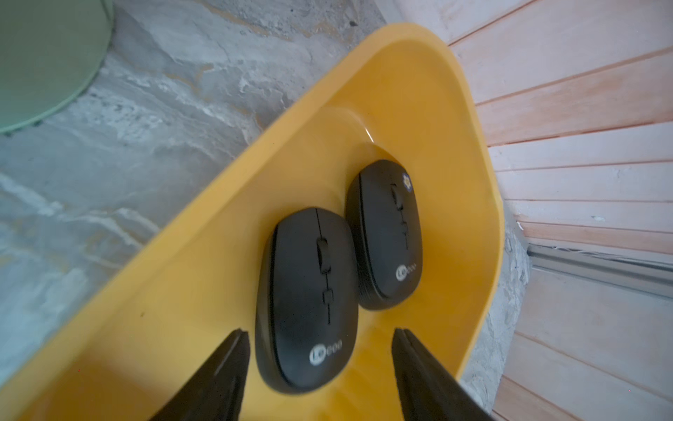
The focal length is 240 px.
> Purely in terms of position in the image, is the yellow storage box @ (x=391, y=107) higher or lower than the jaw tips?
Higher
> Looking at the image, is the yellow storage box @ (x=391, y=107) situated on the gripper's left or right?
Right
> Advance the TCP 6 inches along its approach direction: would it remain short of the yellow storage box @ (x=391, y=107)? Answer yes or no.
No
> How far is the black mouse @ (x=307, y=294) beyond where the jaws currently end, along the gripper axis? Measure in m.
0.025 metres
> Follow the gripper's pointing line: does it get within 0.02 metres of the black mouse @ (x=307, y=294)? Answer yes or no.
Yes
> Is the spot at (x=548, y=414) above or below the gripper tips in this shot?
Below
